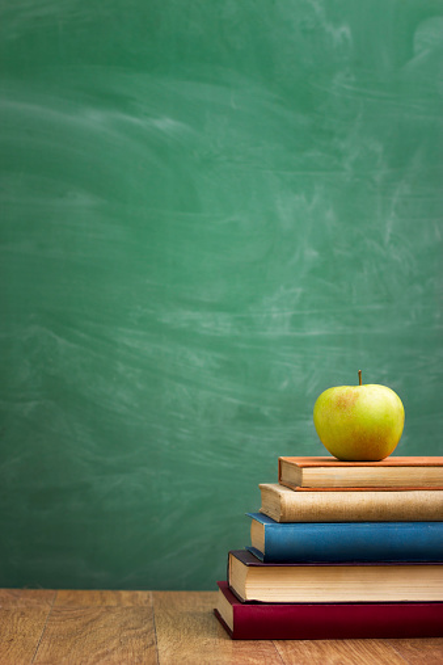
Tell me the distance from the camera to the green apple.
[a] 48.4 cm
[b] 94.2 cm
[b] 94.2 cm
Tell me the distance from the camera to the point at <46, 68>.
[a] 375.4 cm
[b] 116.6 cm
[c] 209.2 cm
[b] 116.6 cm
Tell me the distance from the camera to the point at <182, 33>.
[a] 71.7 cm
[b] 118.2 cm
[b] 118.2 cm
Tell me the distance from the camera to the point at <29, 273>.
[a] 63.3 cm
[b] 209.5 cm
[c] 115.2 cm
[d] 381.1 cm
[c] 115.2 cm
Tell me the distance from the camera to the point at <152, 526>.
[a] 114.8 cm
[b] 34.0 cm
[c] 210.9 cm
[d] 62.5 cm
[a] 114.8 cm
Next, the distance between the point at <46, 68> and the green apple at <359, 421>.
[a] 150.8 cm
[b] 88.3 cm
[c] 51.7 cm
[c] 51.7 cm
